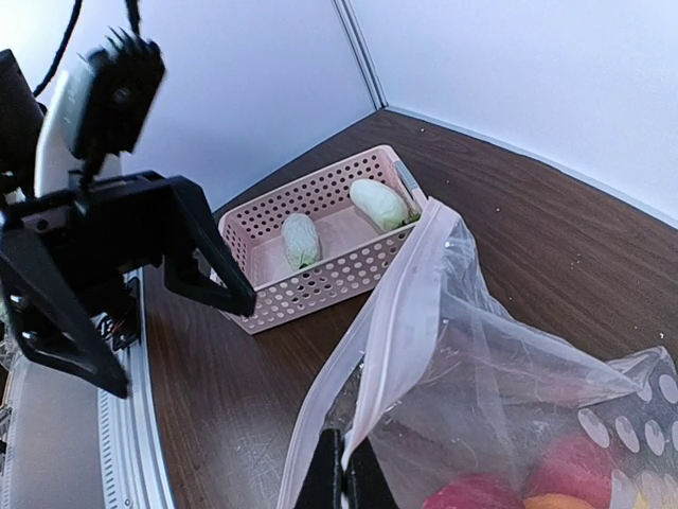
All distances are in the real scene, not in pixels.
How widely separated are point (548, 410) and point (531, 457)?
4.4 centimetres

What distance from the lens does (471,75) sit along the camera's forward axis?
1.855 ft

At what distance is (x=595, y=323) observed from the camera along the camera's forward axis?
1.006 ft

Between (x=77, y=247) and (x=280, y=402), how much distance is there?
300 millimetres

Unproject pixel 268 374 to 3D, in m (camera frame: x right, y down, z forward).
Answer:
(-0.093, 0.151, 0.420)

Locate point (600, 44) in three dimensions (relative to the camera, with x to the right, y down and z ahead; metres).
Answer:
(0.323, -0.263, 0.320)

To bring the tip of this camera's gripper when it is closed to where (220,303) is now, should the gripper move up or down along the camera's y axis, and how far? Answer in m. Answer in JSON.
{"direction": "up", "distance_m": 0.028}

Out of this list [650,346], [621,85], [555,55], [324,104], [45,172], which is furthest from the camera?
[324,104]

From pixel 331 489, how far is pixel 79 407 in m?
0.674

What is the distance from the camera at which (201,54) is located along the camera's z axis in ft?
2.136

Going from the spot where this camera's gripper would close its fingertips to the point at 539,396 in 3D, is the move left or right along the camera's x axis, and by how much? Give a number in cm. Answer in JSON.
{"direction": "right", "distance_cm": 16.6}

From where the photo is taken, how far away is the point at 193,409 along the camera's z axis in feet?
1.367

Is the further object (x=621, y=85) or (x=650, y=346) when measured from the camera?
(x=621, y=85)

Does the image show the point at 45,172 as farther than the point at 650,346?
No

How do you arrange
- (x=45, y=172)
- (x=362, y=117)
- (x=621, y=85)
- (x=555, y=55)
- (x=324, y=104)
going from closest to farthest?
(x=45, y=172) < (x=621, y=85) < (x=555, y=55) < (x=324, y=104) < (x=362, y=117)

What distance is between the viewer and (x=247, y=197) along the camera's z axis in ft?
2.542

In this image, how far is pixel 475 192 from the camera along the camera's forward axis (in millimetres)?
517

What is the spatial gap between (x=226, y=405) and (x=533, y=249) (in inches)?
16.90

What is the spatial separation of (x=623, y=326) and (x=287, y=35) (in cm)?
83.3

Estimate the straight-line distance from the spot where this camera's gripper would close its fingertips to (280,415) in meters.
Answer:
0.319

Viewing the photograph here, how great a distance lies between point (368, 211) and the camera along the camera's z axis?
50.9 centimetres

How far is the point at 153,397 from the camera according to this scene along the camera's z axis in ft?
1.491

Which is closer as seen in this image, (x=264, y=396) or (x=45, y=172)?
(x=45, y=172)

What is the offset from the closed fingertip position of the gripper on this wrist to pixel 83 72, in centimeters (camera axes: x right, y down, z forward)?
(-9.9, -12.1, 0.5)

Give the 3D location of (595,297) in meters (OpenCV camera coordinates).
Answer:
(0.277, 0.050, 0.327)

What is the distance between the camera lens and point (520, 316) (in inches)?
13.87

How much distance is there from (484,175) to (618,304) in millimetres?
299
